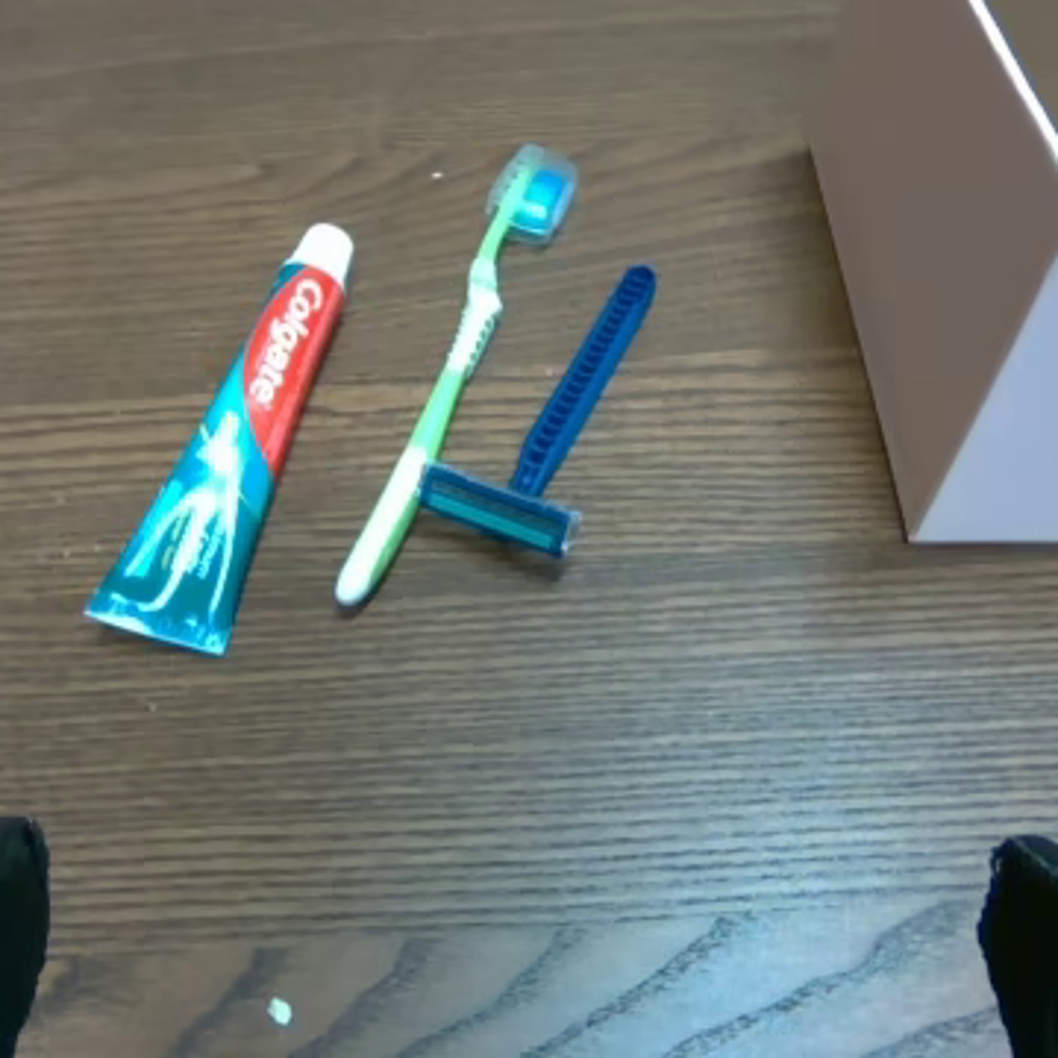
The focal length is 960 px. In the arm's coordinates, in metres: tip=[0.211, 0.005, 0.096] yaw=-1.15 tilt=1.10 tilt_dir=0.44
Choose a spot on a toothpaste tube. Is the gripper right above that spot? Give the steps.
Toothpaste tube: pixel (227, 448)
Going straight down, the gripper lands at: (532, 1045)
Offset right in the image ~ -0.082 m
Offset up in the image ~ 0.140 m
Image right, in the arm's axes = (cos(yaw), sin(yaw)) = (cos(-1.15), sin(-1.15)) = (0.408, -0.913)
Image up, in the arm's axes = (-sin(yaw), cos(yaw)) = (0.913, 0.408)
Move = offset right * image right + offset up * image up = -0.082 * (0.408, -0.913) + 0.140 * (0.913, 0.408) = (0.094, 0.132) m
New position = tip + move = (0.211, 0.005) + (0.094, 0.132) = (0.305, 0.137) m
Distance to move = sqrt(0.094**2 + 0.132**2) = 0.162 m
Lined up (within 0.02 m)? 0.162 >= 0.02, so no
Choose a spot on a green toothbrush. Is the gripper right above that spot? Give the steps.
Green toothbrush: pixel (454, 383)
Going straight down, the gripper lands at: (532, 1045)
Offset right in the image ~ -0.024 m
Offset up in the image ~ 0.173 m
Image right, in the arm's axes = (cos(yaw), sin(yaw)) = (cos(-1.15), sin(-1.15)) = (0.408, -0.913)
Image up, in the arm's axes = (-sin(yaw), cos(yaw)) = (0.913, 0.408)
Move = offset right * image right + offset up * image up = -0.024 * (0.408, -0.913) + 0.173 * (0.913, 0.408) = (0.148, 0.092) m
New position = tip + move = (0.211, 0.005) + (0.148, 0.092) = (0.359, 0.097) m
Distance to move = sqrt(0.148**2 + 0.092**2) = 0.174 m
Lined up (within 0.02 m)? 0.174 >= 0.02, so no
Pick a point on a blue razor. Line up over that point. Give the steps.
Blue razor: pixel (548, 439)
Going straight down, the gripper lands at: (532, 1045)
Offset right in the image ~ 0.003 m
Offset up in the image ~ 0.149 m
Image right, in the arm's axes = (cos(yaw), sin(yaw)) = (cos(-1.15), sin(-1.15)) = (0.408, -0.913)
Image up, in the arm's axes = (-sin(yaw), cos(yaw)) = (0.913, 0.408)
Move = offset right * image right + offset up * image up = 0.003 * (0.408, -0.913) + 0.149 * (0.913, 0.408) = (0.137, 0.058) m
New position = tip + move = (0.211, 0.005) + (0.137, 0.058) = (0.348, 0.063) m
Distance to move = sqrt(0.137**2 + 0.058**2) = 0.149 m
Lined up before the move (within 0.02 m)? 0.149 >= 0.02, so no
